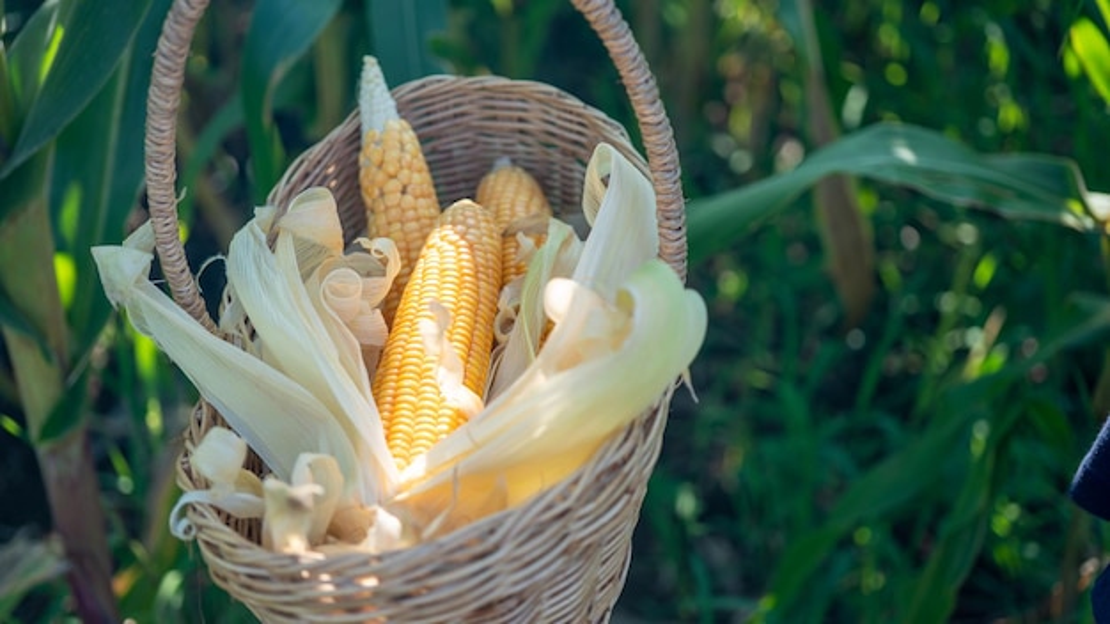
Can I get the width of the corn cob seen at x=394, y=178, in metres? My estimate is 0.05m.
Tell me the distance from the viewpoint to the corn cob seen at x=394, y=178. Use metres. 1.31m or so.
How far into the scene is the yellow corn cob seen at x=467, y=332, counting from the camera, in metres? Its depth is about 1.23m.
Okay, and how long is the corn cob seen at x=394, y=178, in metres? About 0.18m, I think.
